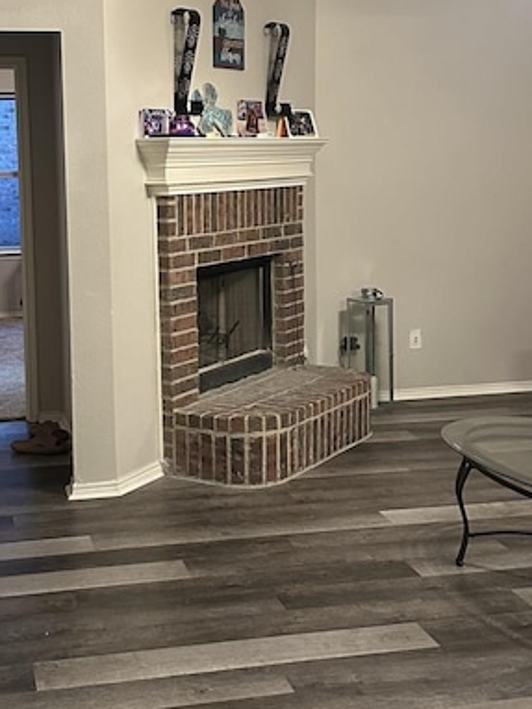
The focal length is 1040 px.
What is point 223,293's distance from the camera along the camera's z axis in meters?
5.08

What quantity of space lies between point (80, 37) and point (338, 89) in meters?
1.90

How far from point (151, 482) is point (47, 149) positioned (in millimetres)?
1817

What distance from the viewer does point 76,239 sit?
413cm

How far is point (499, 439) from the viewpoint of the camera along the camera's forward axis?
3.72 m

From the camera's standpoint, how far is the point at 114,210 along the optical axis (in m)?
4.17

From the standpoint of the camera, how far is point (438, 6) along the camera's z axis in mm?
5560

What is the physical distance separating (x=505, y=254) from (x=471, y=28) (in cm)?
126

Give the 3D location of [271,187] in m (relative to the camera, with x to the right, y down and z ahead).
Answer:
(0.02, -0.82, 5.06)

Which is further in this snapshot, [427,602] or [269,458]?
[269,458]

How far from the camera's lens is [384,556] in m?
3.74

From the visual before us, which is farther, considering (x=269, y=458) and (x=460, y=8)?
(x=460, y=8)

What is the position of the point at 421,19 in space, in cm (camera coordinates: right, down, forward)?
(83, -181, 555)

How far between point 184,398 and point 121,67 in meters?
1.46

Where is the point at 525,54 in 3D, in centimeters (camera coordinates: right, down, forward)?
(142, -165, 574)

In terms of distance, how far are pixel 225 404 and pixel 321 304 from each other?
4.08 feet

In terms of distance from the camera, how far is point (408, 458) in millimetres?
4823

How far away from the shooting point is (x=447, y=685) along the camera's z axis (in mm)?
2895

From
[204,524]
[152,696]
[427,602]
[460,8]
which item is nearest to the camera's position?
[152,696]

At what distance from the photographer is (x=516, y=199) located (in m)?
5.88

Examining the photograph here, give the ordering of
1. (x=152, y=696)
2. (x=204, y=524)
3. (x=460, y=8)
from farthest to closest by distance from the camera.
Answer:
(x=460, y=8) → (x=204, y=524) → (x=152, y=696)

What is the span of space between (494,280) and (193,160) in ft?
7.27
